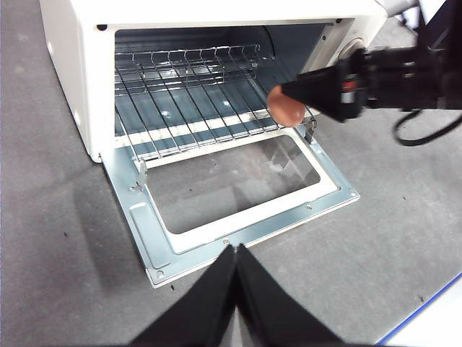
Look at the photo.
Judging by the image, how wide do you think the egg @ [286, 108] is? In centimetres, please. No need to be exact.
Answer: 3cm.
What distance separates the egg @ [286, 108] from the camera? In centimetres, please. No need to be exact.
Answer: 41cm.
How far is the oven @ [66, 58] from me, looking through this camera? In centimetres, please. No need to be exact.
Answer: 33cm.
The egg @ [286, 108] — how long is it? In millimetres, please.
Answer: 56mm.
